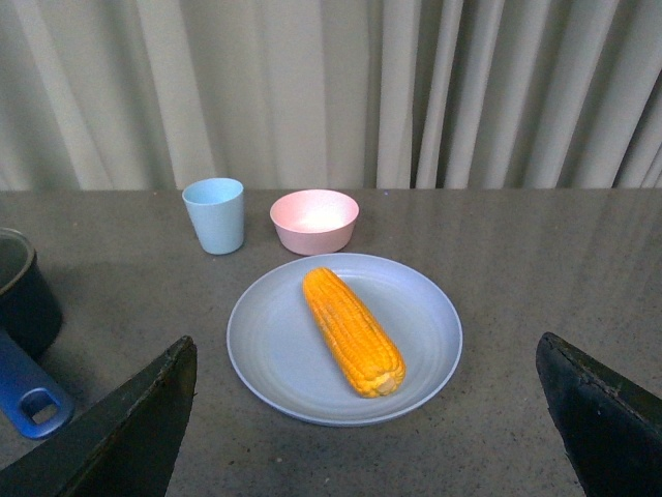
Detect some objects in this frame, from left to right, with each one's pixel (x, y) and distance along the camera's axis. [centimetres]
1. dark pot with blue handle: [30, 314], 39.4 cm
2. light blue cup: [215, 206], 50.8 cm
3. light gray plate: [275, 346], 40.9 cm
4. pink bowl: [306, 222], 61.2 cm
5. yellow corn cob: [369, 360], 34.4 cm

